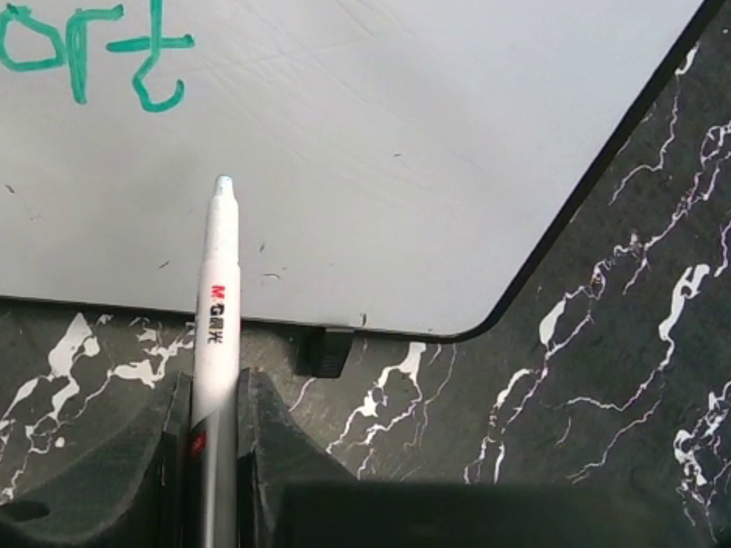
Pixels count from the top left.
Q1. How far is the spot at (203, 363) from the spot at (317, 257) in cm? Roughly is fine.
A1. 13 centimeters

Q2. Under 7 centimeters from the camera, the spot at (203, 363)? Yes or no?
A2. no

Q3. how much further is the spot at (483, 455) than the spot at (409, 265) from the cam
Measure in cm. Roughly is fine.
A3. 7 centimeters

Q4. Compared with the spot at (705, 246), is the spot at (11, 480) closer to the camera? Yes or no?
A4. yes

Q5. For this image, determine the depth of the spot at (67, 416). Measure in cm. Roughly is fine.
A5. 27 centimeters

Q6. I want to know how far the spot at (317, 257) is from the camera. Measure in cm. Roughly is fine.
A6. 26 centimeters

